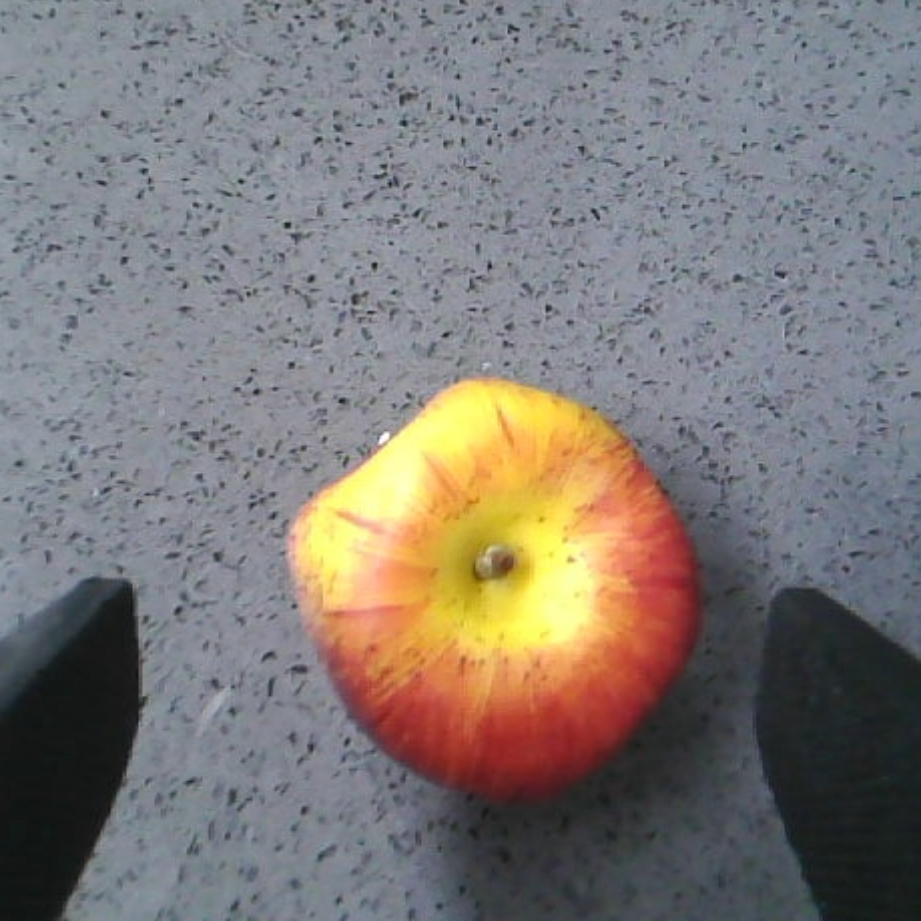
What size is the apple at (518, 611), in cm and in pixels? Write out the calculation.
Real span ≈ 5.9 cm
Edges: (382, 446), (625, 740)
Span in pixels = √((625 − 382)² + (740 − 446)²) = 381 px
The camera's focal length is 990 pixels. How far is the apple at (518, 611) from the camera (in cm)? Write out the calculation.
Depth = focal length × real span / span in pixels = 990 × 5.9 / 381 = 15.3 cm
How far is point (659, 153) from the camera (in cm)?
24.5
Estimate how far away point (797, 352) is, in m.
0.23
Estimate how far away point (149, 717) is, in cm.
20.0
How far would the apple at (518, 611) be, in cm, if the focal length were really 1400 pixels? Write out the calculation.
Depth = focal length × real span / span in pixels = 1400 × 5.9 / 381 = 21.7 cm
